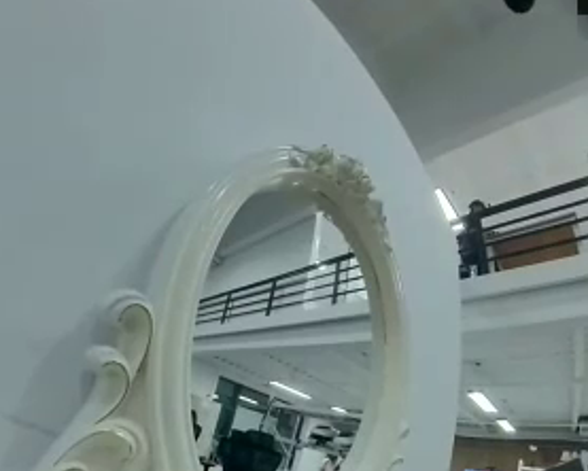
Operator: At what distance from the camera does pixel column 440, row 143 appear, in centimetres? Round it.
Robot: 528 centimetres
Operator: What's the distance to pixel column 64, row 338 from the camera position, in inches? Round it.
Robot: 11 inches
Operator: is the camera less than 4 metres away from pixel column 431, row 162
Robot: no
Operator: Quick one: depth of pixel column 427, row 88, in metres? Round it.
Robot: 4.86 metres
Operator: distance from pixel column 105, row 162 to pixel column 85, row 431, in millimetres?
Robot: 340 millimetres
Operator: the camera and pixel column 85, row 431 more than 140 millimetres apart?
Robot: yes
